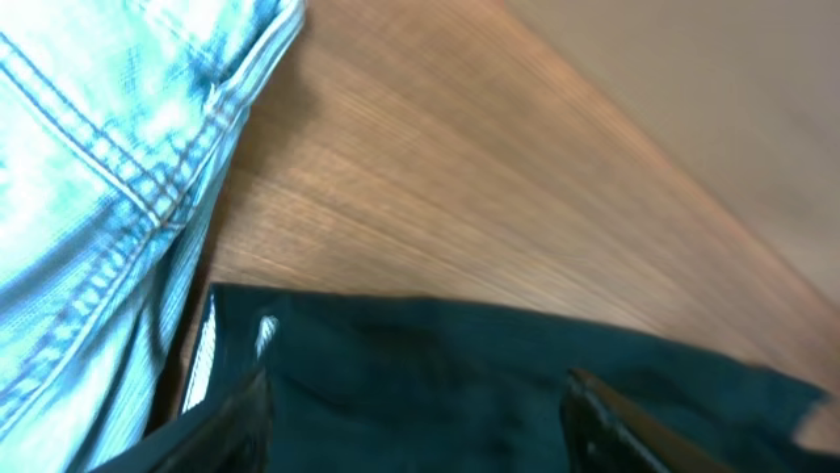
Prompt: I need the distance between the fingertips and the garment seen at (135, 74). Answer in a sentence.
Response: The Euclidean distance from the gripper fingertips to the garment seen at (135, 74) is 119mm.

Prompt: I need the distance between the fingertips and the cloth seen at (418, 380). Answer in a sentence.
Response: The Euclidean distance from the gripper fingertips to the cloth seen at (418, 380) is 130mm.

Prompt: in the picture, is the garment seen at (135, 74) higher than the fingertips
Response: Yes.

